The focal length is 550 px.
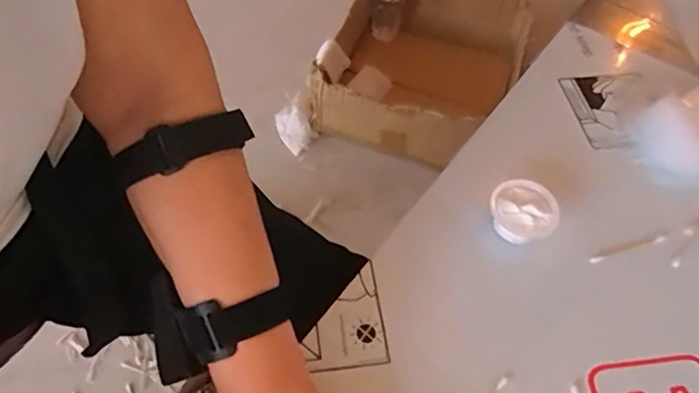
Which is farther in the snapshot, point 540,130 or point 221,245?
point 540,130

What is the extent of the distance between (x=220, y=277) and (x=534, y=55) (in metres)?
0.96

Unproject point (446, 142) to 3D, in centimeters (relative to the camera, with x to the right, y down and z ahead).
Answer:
(16.1, -9.2, 92.7)

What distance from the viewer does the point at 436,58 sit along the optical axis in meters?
1.19

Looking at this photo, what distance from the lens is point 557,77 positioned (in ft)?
1.83

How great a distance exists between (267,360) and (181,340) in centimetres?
6.3

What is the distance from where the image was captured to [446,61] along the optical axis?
117.9 centimetres

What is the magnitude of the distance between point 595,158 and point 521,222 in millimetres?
129

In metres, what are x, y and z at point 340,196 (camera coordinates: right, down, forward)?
(-0.017, 0.000, 1.005)

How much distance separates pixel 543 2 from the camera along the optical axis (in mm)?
1083

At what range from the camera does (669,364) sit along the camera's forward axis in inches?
15.98

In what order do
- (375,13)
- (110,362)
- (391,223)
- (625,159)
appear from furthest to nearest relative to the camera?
(375,13)
(391,223)
(110,362)
(625,159)

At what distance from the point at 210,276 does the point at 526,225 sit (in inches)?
9.72

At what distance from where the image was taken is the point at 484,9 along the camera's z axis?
1139mm

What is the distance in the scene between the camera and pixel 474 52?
115.5 cm

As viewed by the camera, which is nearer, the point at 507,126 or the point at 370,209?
the point at 507,126

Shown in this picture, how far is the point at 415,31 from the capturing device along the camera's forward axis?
1.19 m

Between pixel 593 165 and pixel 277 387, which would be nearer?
pixel 277 387

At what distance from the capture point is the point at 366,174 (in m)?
1.00

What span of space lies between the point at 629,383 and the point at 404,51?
926mm

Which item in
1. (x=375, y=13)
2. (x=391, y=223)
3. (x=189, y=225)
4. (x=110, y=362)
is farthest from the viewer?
(x=375, y=13)

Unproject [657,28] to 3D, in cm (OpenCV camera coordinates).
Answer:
(33.9, -18.6, 61.3)

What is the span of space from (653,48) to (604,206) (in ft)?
0.75
